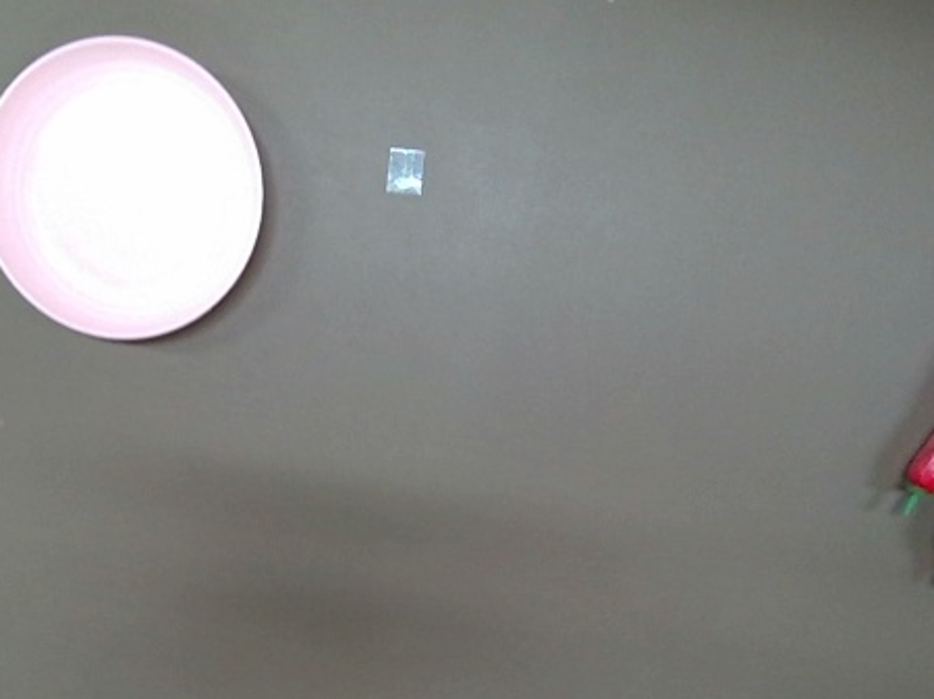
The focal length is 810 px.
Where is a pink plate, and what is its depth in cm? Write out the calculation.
Position in the image: (117, 156)
Edges: (120, 38), (120, 339)
Apparent span = 339 - 38 = 301 px
Actual span: about 19.8 cm
Distance = focal length * actual span / apparent span = 810 * 19.8 / 301 = 53.3 cm
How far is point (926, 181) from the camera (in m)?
0.539
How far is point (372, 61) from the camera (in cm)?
54.5
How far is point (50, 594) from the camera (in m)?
0.620
